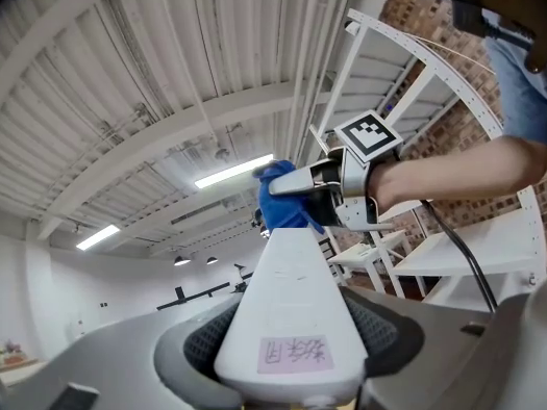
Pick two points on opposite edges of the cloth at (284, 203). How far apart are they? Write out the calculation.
Physical size ≈ 6.6 cm
Endpoints: (261, 215), (302, 195)
Size in pixels = √((302 - 261)² + (215 - 195)²) = 46 px
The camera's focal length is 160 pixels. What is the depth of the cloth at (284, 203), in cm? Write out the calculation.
Distance from the camera = focal length · physical size / size in pixels = 160 · 6.6 / 46 = 23.0 cm
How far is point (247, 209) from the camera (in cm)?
421.6
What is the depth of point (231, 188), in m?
3.02
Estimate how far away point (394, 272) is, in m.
1.00
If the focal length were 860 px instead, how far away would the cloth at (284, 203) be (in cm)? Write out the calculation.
Distance from the camera = focal length · physical size / size in pixels = 860 · 6.6 / 46 = 123.4 cm
